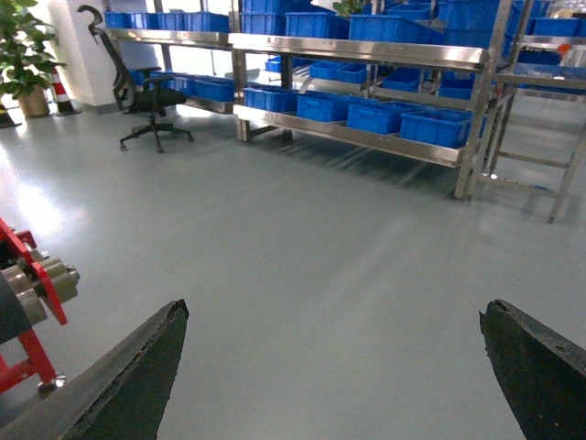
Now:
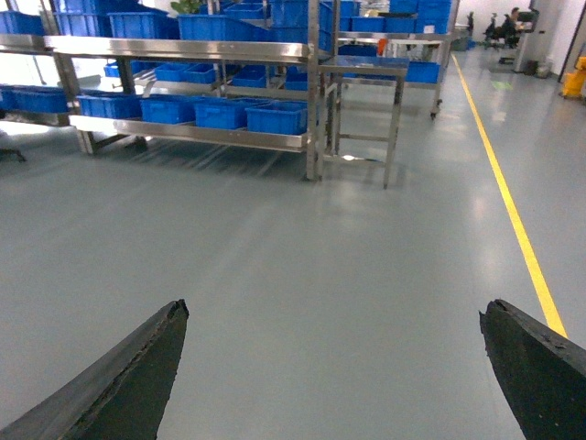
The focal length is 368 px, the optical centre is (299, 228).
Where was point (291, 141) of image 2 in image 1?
[446, 154]
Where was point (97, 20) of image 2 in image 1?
[275, 20]
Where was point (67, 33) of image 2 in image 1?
[247, 31]
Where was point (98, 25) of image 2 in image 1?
[275, 24]
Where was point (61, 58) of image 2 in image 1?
[237, 53]
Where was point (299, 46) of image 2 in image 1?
[478, 51]
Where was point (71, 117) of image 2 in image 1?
[235, 106]
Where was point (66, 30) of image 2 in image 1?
[247, 28]
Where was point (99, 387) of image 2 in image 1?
on the gripper
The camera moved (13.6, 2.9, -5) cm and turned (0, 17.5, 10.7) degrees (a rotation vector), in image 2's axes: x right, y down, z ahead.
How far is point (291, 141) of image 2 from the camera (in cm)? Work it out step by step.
In image 1: (446, 154)
Lens distortion: small
Corrected for the turn = (446, 154) rotated by (0, -17.5, -10.7) degrees = (312, 144)
Shift in x = 312 − 291 = 21 px
Pixels from centre = 312 − 299 = 13 px
Depth = (focal length × move right − pixels from centre × move ahead) / shift = (368 × 13.6 − 13 × (-5)) / 21 = (5004.8 − (-65)) / 21 = 5069.8 / 21 = 241.4 cm
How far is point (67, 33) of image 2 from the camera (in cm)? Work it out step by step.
In image 1: (247, 31)
Lens distortion: small
Corrected for the turn = (247, 31) rotated by (0, -17.5, -10.7) degrees = (82, 34)
Shift in x = 82 − 67 = 15 px
Pixels from centre = 82 − 299 = -217 px
Depth = (focal length × move right − pixels from centre × move ahead) / shift = (368 × 13.6 − (-217) × (-5)) / 15 = (5004.8 − 1085) / 15 = 3919.8 / 15 = 261.3 cm
